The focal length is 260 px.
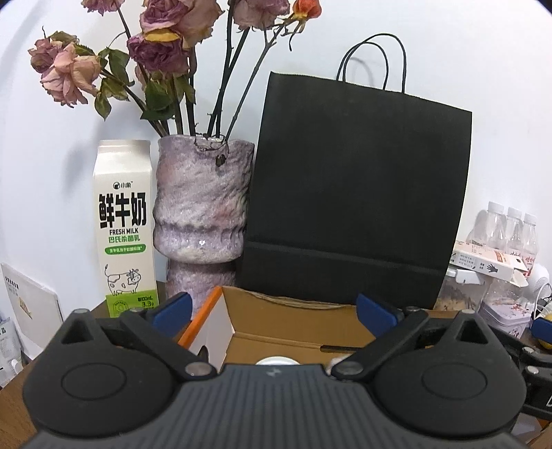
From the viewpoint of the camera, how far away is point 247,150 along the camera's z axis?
0.938 feet

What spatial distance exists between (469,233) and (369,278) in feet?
0.860

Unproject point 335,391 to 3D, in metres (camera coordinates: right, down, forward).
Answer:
(0.014, 0.038, 0.050)

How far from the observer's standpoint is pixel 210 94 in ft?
1.194

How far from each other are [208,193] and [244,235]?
6.5 centimetres

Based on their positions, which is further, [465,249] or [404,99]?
[465,249]

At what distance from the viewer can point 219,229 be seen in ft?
0.953

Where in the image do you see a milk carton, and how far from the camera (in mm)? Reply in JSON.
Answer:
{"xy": [124, 227], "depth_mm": 260}

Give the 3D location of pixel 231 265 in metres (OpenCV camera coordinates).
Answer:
(-0.054, 0.043, 0.316)

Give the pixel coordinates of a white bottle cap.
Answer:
(277, 361)

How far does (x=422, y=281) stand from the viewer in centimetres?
27.5

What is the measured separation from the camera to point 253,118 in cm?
36.9

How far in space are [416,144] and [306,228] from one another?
0.522ft

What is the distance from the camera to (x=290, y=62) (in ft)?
1.107

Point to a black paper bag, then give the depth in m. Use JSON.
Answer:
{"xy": [355, 193], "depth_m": 0.269}

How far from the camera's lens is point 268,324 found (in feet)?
0.987

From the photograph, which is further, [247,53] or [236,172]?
[247,53]

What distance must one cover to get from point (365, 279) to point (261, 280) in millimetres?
122

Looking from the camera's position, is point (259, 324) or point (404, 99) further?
point (259, 324)

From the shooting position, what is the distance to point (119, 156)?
25.3cm

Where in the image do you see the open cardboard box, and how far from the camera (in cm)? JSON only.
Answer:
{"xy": [293, 321], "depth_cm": 29.6}
